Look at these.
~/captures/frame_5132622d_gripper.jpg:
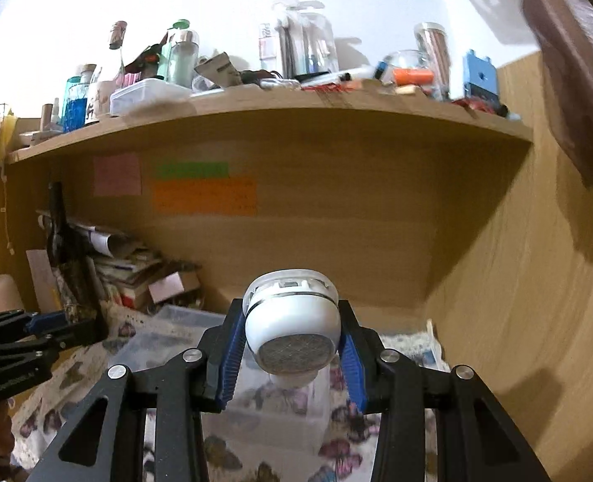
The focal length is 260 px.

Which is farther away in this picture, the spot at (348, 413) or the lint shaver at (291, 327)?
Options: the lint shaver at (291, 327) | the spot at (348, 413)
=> the spot at (348, 413)
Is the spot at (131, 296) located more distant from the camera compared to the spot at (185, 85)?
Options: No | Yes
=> Yes
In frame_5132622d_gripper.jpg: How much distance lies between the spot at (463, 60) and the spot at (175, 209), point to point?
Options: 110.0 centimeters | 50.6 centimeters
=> 50.6 centimeters
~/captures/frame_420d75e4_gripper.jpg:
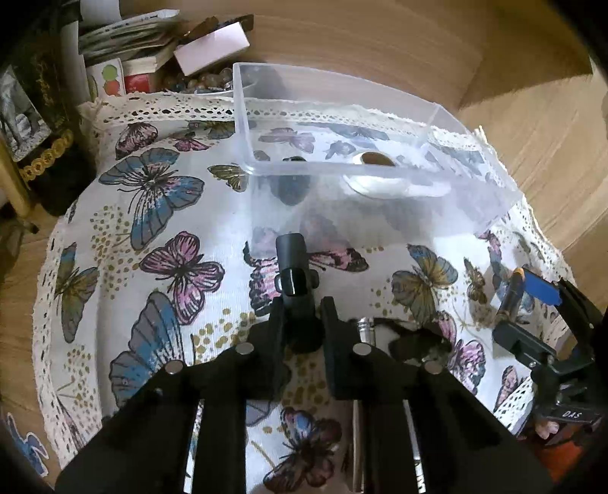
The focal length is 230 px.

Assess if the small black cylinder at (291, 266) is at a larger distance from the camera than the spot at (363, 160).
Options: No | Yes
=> No
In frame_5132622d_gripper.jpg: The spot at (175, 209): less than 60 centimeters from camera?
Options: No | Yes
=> Yes
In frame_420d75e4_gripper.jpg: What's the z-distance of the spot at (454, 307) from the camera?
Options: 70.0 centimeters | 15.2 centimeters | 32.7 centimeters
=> 15.2 centimeters
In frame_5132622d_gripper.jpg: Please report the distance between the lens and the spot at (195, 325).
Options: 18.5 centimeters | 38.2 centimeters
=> 38.2 centimeters
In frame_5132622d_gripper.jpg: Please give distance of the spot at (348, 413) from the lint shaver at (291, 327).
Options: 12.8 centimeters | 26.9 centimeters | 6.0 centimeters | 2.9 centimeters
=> 26.9 centimeters
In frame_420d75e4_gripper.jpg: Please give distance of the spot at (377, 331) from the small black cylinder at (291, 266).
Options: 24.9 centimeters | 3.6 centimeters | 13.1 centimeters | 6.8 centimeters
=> 6.8 centimeters
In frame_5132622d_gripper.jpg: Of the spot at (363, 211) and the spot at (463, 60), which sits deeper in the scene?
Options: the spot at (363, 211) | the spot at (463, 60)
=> the spot at (363, 211)
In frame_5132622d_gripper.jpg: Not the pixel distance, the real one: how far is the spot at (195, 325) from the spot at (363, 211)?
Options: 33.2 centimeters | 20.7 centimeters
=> 33.2 centimeters
